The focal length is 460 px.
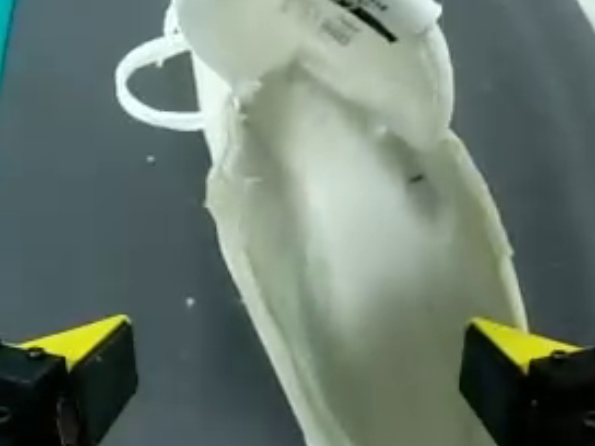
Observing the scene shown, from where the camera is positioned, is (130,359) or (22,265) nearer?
(130,359)

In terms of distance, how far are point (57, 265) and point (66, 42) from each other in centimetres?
15.3

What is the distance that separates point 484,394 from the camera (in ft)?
0.310

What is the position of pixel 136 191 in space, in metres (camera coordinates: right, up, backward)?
(-0.087, 0.015, -0.239)

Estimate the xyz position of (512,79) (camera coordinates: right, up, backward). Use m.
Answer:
(0.122, 0.077, -0.231)

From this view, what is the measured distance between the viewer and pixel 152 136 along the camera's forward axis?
0.805ft

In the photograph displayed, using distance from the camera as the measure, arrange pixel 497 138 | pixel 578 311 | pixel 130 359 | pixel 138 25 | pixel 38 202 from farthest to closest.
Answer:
pixel 138 25
pixel 38 202
pixel 497 138
pixel 578 311
pixel 130 359

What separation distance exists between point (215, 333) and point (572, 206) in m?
0.191

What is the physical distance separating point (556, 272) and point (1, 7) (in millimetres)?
404

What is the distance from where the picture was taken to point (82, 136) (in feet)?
0.824

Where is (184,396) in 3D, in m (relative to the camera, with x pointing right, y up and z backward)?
(-0.055, -0.087, -0.213)

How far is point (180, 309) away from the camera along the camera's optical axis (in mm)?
222

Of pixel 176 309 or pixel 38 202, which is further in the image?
pixel 38 202

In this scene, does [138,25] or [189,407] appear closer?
[189,407]

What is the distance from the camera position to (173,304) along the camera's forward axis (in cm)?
22.3

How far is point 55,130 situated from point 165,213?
97 millimetres

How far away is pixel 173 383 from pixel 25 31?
0.877 feet

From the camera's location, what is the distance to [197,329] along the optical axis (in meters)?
0.219

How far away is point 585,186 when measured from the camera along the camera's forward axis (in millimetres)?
213

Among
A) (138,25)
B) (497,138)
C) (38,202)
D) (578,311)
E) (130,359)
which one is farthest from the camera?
(138,25)

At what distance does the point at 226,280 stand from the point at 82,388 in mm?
142

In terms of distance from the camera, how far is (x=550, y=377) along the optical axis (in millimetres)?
71

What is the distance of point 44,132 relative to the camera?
0.255 metres
